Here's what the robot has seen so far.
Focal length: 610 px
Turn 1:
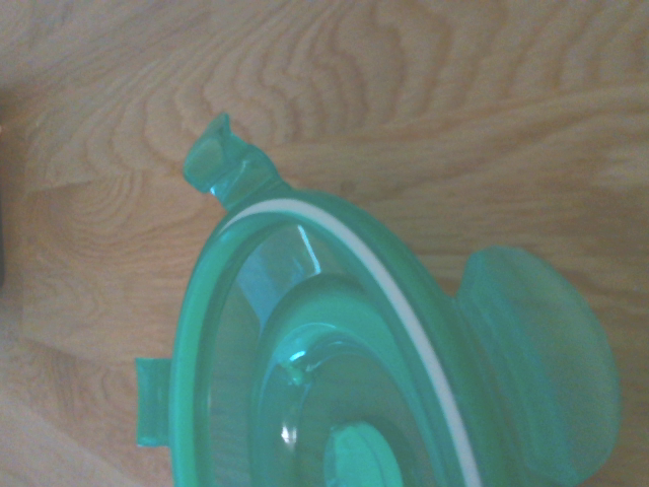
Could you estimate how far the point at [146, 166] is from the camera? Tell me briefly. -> Depth: 279 millimetres.
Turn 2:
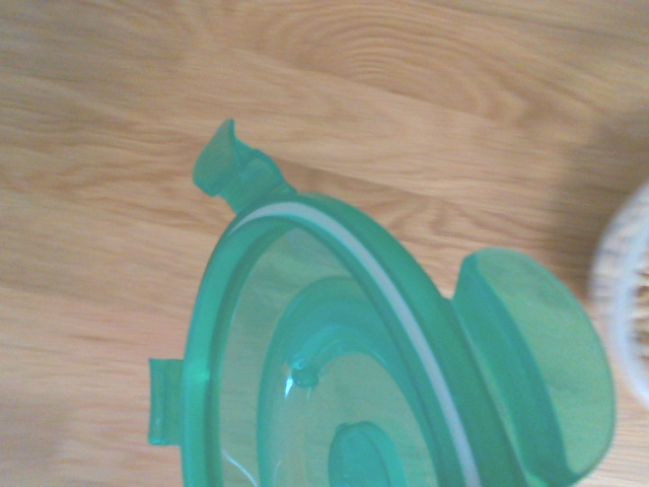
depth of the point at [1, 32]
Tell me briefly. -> Looks like 328 millimetres.
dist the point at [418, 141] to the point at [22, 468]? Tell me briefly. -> Somewhere around 299 millimetres.
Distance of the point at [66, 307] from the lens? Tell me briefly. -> 352 millimetres, roughly.
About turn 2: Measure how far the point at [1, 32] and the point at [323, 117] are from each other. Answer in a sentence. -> They're about 177 millimetres apart.
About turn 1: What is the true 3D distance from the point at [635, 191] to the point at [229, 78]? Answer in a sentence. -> My estimate is 151 millimetres.
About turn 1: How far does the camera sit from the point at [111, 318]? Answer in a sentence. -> It's 309 millimetres away.
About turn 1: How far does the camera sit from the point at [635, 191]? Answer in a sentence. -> I'd say 121 millimetres.
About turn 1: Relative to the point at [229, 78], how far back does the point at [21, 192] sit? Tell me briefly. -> 185 millimetres more distance.
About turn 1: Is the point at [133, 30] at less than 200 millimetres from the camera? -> no
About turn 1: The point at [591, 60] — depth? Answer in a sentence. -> The camera is 127 millimetres from the point at [591, 60].
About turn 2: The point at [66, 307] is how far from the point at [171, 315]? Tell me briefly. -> 58 millimetres or so.
